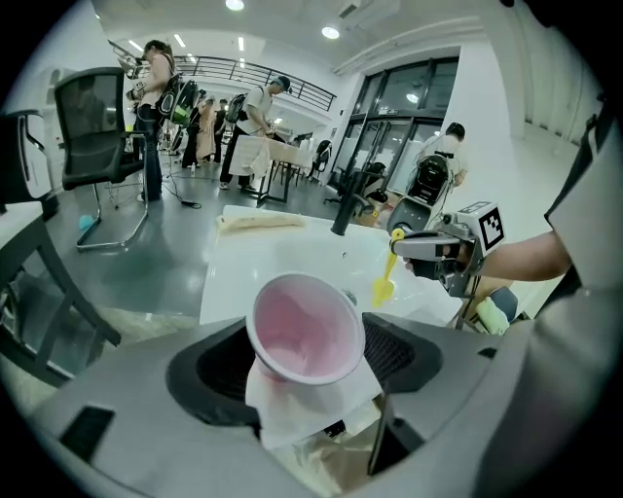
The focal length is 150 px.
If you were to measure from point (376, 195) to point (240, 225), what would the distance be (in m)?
2.437

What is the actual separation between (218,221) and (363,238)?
41.1 centimetres

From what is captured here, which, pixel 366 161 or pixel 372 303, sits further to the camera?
pixel 366 161

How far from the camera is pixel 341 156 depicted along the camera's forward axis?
4637 mm

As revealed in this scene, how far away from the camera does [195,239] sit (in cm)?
89.4

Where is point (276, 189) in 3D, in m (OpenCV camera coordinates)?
(-0.597, -1.018, 2.554)

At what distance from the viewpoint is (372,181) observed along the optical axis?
2.431 metres

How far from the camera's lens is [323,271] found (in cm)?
29.0

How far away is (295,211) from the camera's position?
76.34 inches

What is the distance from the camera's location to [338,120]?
420.7cm

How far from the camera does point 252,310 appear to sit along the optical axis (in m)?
0.071

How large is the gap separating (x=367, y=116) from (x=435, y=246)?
5.217 m

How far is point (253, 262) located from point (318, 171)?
5423mm

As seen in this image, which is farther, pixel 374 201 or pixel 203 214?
pixel 374 201

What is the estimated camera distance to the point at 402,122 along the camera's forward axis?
2.498 m

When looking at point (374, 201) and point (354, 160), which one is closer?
point (374, 201)

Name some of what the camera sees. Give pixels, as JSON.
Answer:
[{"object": "pink cup", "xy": [306, 327]}]

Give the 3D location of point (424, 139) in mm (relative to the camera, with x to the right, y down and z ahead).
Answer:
(2385, -2186, 2180)
